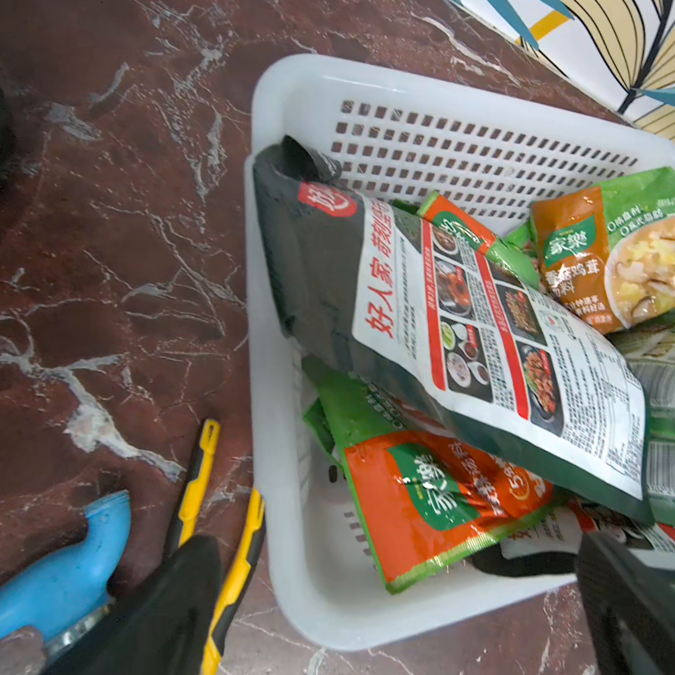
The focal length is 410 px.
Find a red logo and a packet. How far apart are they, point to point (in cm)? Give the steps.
Red logo: pixel (328, 199), depth ≈ 18.0 cm
Packet: pixel (617, 233), depth ≈ 31.8 cm
Gap across the image ≈ 20.4 cm
Depth gap = 31.8 − 18.0 = 13.8 cm
Distance = √(gap across the image² + depth gap²) = √(20.4² + 13.8²) = 24.6 cm
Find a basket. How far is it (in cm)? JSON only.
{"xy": [417, 134], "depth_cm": 27.0}
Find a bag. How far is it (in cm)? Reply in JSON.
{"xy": [405, 310], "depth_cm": 17.3}
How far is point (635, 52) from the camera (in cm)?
45.9
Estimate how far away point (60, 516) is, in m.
0.22
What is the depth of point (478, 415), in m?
0.17
